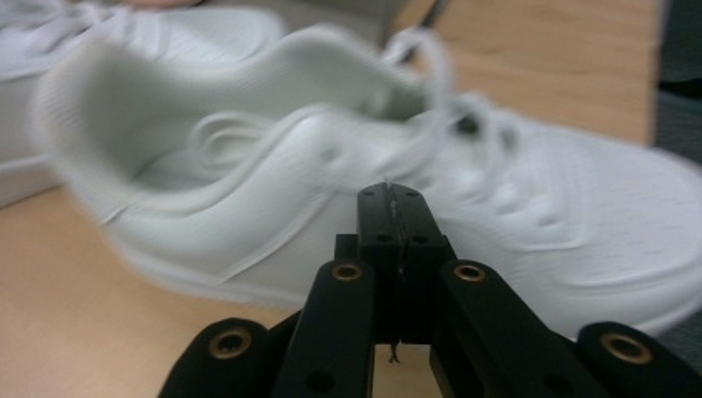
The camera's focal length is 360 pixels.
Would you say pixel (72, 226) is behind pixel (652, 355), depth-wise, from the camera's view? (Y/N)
Y
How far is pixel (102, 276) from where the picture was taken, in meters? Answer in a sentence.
Relative to the camera, pixel (102, 276) sits at a depth of 0.190 m.
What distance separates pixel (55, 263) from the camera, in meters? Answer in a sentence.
The depth of pixel (55, 263) is 0.194 m.
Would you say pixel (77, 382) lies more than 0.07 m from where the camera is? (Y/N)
Y
